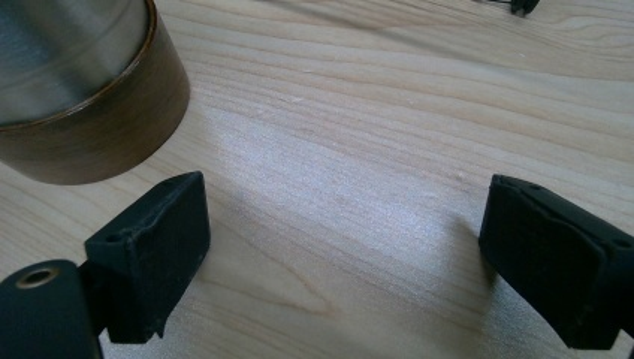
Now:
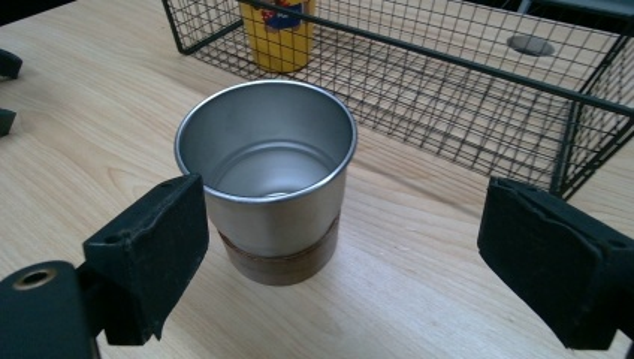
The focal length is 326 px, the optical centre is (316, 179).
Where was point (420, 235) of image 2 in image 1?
[323, 78]
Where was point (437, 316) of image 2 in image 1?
[345, 189]
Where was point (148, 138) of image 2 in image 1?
out of view
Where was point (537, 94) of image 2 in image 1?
out of view
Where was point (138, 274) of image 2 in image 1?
on the gripper
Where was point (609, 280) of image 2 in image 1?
on the gripper
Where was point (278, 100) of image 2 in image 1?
out of view
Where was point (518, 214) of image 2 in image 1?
on the gripper
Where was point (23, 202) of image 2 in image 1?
out of view
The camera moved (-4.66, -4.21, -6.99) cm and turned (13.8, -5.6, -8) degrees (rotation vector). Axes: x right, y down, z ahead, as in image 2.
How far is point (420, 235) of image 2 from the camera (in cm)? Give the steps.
Match in image 1: (323, 78)
Lens distortion: small
With the camera's turn undone = (323, 78) rotated by (-13.8, 5.6, 8) degrees = (362, 163)
Parallax in y = 163 − 235 = -72 px
Pixels from centre = 163 − 179 = -16 px
Depth = (focal length × move down − pixels from centre × move ahead) / parallax = (326 × (-4.21) − (-16) × (-6.99)) / (-72) = (-1372.46 − 111.84) / (-72) = -1484.3 / (-72) = 20.6 cm
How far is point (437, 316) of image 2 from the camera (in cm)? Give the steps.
Match in image 1: (345, 189)
Lens distortion: small
With the camera's turn undone = (345, 189) rotated by (-13.8, 5.6, 8) degrees = (372, 277)
Parallax in x = 372 − 437 = -65 px
Pixels from centre = 372 − 316 = 56 px
Depth = (focal length × move right − pixels from centre × move ahead) / parallax = (326 × (-4.66) − 56 × (-6.99)) / (-65) = (-1519.16 − (-391.44)) / (-65) = -1127.72 / (-65) = 17.3 cm
